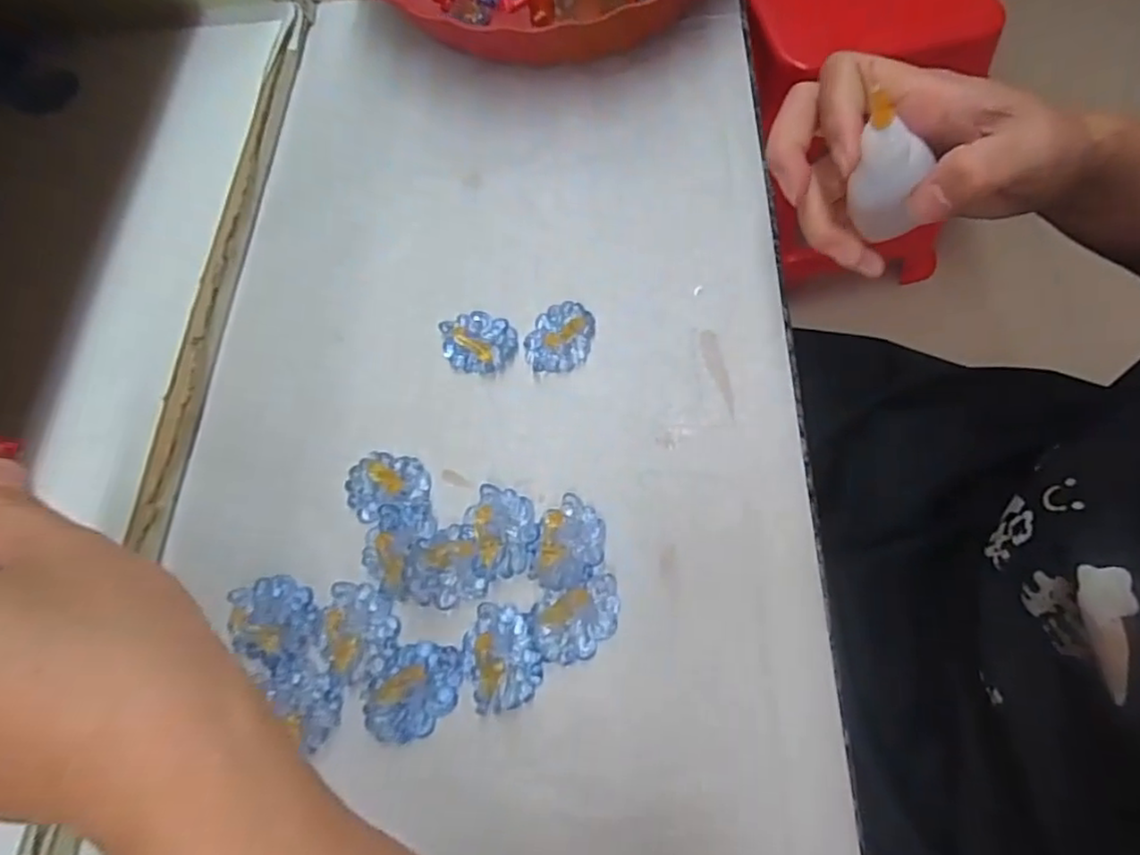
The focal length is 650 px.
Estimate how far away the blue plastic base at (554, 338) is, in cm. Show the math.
Opposite edges: (563, 302), (563, 375)
Real size ≈ 3.5 cm
Size in pixels = 375 - 302 = 73 px
Depth = focal length * real size / size in pixels = 650 * 3.5 / 73 = 31.2 cm
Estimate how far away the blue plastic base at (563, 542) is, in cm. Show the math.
Opposite edges: (568, 494), (568, 589)
Real size ≈ 3.9 cm
Size in pixels = 589 - 494 = 95 px
Depth = focal length * real size / size in pixels = 650 * 3.9 / 95 = 26.7 cm
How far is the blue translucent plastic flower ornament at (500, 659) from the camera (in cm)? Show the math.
Opposite edges: (503, 604), (503, 713)
Real size ≈ 4.2 cm
Size in pixels = 713 - 604 = 109 px
Depth = focal length * real size / size in pixels = 650 * 4.2 / 109 = 25.0 cm
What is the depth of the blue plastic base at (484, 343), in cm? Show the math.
Opposite edges: (442, 343), (519, 343)
Real size ≈ 3.7 cm
Size in pixels = 519 - 442 = 77 px
Depth = focal length * real size / size in pixels = 650 * 3.7 / 77 = 31.2 cm
